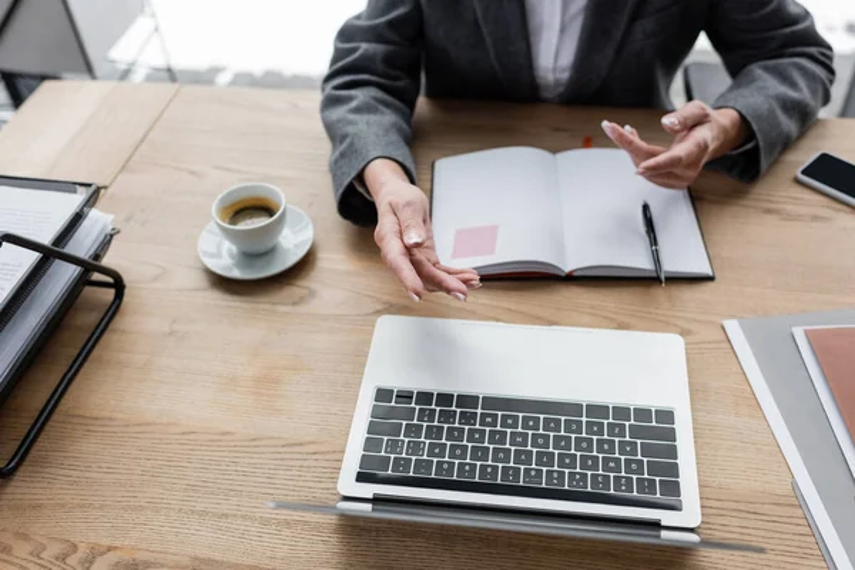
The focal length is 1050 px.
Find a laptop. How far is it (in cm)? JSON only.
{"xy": [523, 432], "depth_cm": 94.1}
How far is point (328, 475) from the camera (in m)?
0.942
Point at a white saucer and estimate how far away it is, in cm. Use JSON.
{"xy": [261, 262], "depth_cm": 111.4}
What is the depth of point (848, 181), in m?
1.155
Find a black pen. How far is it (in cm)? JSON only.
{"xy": [653, 242], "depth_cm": 108.7}
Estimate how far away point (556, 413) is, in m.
0.953
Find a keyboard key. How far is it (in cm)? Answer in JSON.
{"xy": [532, 406], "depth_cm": 95.8}
